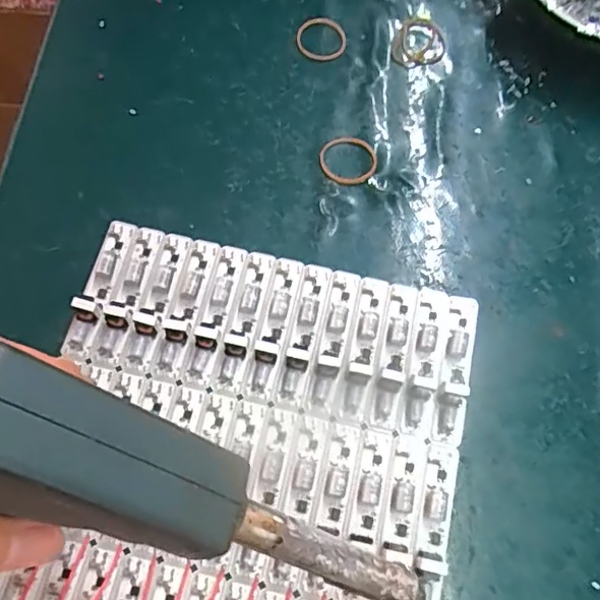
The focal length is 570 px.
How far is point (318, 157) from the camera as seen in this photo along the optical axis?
0.32 m

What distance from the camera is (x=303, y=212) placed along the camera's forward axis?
1.019ft

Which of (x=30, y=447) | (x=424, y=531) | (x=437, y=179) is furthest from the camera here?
(x=437, y=179)

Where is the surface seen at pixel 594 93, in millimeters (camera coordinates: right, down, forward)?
(177, -124, 344)

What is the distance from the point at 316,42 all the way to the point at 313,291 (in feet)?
0.54

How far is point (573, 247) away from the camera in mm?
305

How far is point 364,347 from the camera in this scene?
28.1 cm

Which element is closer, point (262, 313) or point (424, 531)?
point (424, 531)

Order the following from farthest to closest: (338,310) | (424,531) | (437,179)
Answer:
(437,179) → (338,310) → (424,531)

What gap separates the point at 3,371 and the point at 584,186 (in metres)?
0.30

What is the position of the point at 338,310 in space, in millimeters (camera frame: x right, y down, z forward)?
(19, 5, 285)

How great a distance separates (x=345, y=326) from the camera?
11.09 inches

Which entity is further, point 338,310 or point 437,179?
point 437,179

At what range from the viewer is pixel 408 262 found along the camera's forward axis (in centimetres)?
29.9

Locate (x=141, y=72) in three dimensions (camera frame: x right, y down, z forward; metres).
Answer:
(-0.092, -0.132, 0.333)

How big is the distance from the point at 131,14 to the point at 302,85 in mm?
118

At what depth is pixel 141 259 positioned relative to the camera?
29.3 centimetres

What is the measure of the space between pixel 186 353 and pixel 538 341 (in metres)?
0.17

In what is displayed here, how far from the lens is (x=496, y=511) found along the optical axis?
257mm

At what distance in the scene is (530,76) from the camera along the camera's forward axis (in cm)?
34.7

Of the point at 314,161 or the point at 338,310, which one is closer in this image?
the point at 338,310

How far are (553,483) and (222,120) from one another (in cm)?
25.5

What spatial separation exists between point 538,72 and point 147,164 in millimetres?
239
